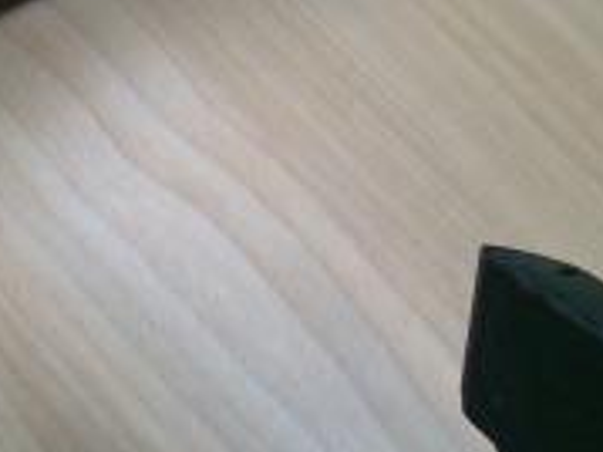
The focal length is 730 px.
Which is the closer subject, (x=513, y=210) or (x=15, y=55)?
(x=15, y=55)

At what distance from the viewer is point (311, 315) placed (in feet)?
0.556

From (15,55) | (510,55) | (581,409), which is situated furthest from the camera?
(510,55)

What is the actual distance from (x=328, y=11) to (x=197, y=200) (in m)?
0.076

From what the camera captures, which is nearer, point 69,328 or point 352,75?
point 69,328

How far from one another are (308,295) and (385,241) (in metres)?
0.027

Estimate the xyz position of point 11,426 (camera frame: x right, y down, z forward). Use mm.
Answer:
(-56, 39, 133)

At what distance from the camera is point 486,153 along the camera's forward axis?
0.212m

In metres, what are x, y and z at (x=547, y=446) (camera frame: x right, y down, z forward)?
(0.027, 0.025, 0.088)

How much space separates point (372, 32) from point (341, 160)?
46mm

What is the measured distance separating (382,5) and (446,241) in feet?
0.245

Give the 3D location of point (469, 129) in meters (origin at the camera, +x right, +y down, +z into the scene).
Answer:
(0.044, -0.026, 0.214)

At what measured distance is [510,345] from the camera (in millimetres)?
94

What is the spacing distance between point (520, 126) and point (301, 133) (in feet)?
0.222

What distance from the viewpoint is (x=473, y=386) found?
10.1cm

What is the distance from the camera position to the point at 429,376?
0.175 meters

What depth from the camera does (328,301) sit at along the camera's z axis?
17.3cm

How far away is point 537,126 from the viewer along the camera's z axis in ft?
0.736

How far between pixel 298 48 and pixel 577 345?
0.451ft

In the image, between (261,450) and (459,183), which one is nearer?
(261,450)

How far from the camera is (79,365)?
143mm

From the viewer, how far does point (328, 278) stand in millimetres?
175

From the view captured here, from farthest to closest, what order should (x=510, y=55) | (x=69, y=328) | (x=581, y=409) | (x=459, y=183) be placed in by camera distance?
(x=510, y=55) > (x=459, y=183) > (x=69, y=328) > (x=581, y=409)
